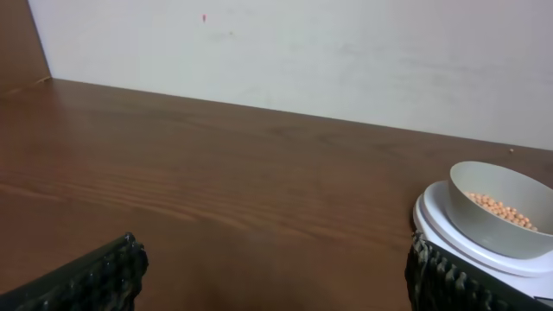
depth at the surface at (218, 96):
609 mm
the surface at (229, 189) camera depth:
369 mm
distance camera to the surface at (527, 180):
318 mm
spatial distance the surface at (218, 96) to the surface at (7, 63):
394 mm
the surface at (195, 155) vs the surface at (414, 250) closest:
the surface at (414, 250)
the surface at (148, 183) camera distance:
360 mm
